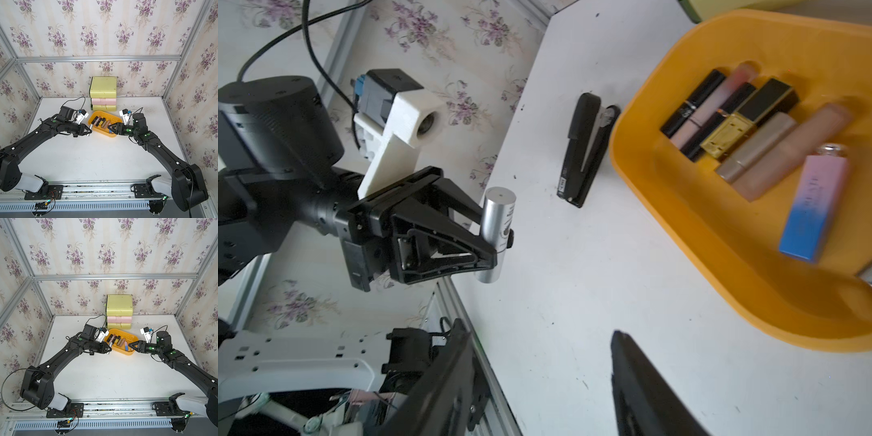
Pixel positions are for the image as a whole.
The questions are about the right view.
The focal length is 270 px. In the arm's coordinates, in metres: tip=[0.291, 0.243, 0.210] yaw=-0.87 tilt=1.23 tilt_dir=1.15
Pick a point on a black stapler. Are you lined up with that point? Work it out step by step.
Black stapler: pixel (586, 148)
Spot straight below the gripper: (750, 363)
Offset right in the image ≈ -0.108 m
Offset up in the image ≈ 0.249 m
Image right, in the arm's axes = (cos(yaw), sin(yaw)) = (cos(-0.87), sin(-0.87)) = (0.645, -0.764)
Image up, in the arm's axes = (-sin(yaw), cos(yaw)) = (0.764, 0.645)
Move = offset right * image right + offset up * image up = -0.108 * (0.645, -0.764) + 0.249 * (0.764, 0.645) = (0.121, 0.243) m
New position = tip + move = (0.291, 0.243) + (0.121, 0.243) = (0.412, 0.486) m
Length of the move = sqrt(0.121^2 + 0.243^2) = 0.271 m
Lined up (within 0.02 m)? 0.271 >= 0.02, so no
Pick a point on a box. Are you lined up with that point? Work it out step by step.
Box: pixel (691, 221)
Spot straight below the gripper: (750, 363)
Offset right in the image ≈ -0.005 m
Offset up in the image ≈ 0.107 m
Image right, in the arm's axes = (cos(yaw), sin(yaw)) = (cos(-0.87), sin(-0.87)) = (0.645, -0.764)
Image up, in the arm's axes = (-sin(yaw), cos(yaw)) = (0.764, 0.645)
Move = offset right * image right + offset up * image up = -0.005 * (0.645, -0.764) + 0.107 * (0.764, 0.645) = (0.079, 0.073) m
New position = tip + move = (0.291, 0.243) + (0.079, 0.073) = (0.370, 0.316) m
Length of the move = sqrt(0.079^2 + 0.073^2) = 0.108 m
Lined up (within 0.02 m)? 0.108 >= 0.02, so no
